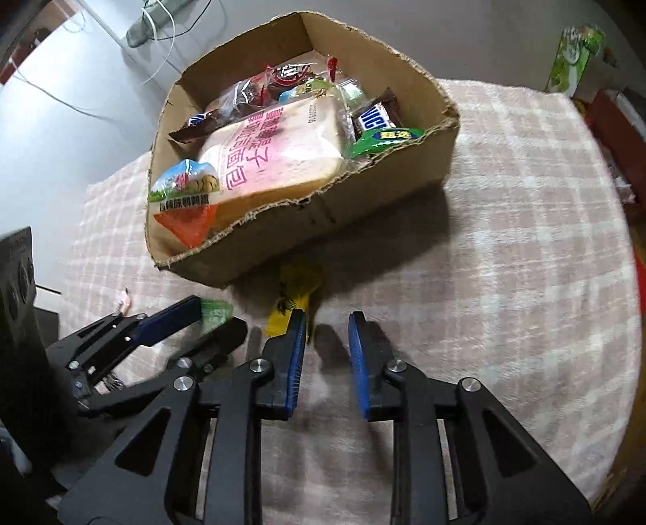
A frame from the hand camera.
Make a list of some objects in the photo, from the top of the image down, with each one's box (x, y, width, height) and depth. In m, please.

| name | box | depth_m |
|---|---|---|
| cardboard box | [146, 12, 313, 275] | 0.103 |
| green wrapped snack | [278, 78, 56, 26] | 0.160 |
| brown snack bar | [352, 88, 51, 51] | 0.128 |
| packaged bread | [149, 89, 200, 159] | 0.124 |
| green wrapped snack | [350, 128, 74, 30] | 0.110 |
| yellow candy wrapper | [264, 261, 59, 76] | 0.144 |

